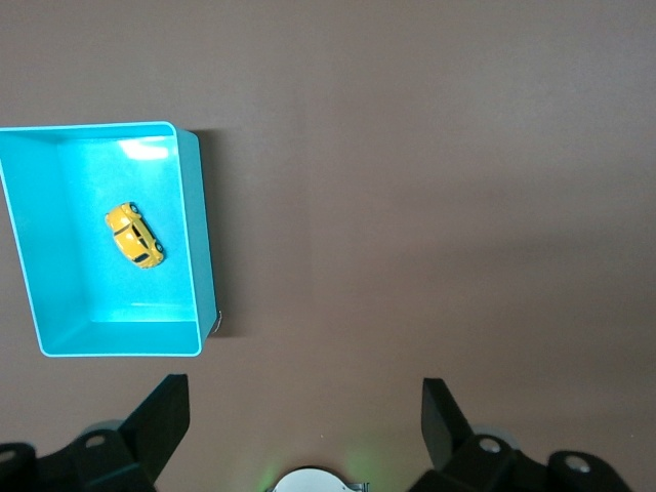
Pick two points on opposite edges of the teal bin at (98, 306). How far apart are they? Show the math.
True span ≈ 24.8 cm
Edge pixels: (19, 251), (206, 229)
Span in pixels = √((206 - 19)² + (251 - 229)²) = 188 px
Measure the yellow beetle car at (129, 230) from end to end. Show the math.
True span ≈ 10.4 cm
Edge pixels: (114, 207), (152, 266)
Span in pixels = √((152 - 114)² + (266 - 207)²) = 70 px
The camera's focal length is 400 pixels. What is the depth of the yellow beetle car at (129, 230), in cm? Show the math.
Depth = focal length × true span / span in pixels = 400 × 10.4 / 70 = 59.4 cm
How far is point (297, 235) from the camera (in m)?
0.619
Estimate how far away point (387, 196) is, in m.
0.600
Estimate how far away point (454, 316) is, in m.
0.642
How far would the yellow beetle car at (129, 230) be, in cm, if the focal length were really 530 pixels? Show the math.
Depth = focal length × true span / span in pixels = 530 × 10.4 / 70 = 78.7 cm
